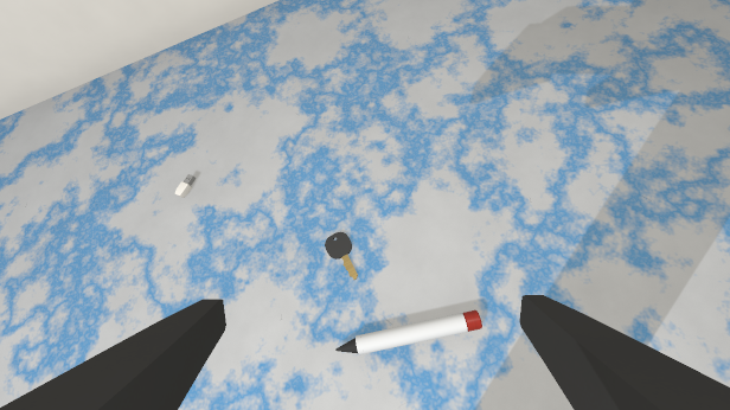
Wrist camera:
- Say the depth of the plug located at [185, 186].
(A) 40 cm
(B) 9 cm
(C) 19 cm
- (A)
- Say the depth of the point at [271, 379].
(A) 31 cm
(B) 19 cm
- (A)
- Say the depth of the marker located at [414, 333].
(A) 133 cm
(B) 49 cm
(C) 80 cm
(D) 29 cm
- (D)
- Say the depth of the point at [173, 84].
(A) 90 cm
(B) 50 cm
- (B)
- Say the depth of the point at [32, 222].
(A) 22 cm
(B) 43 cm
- (B)
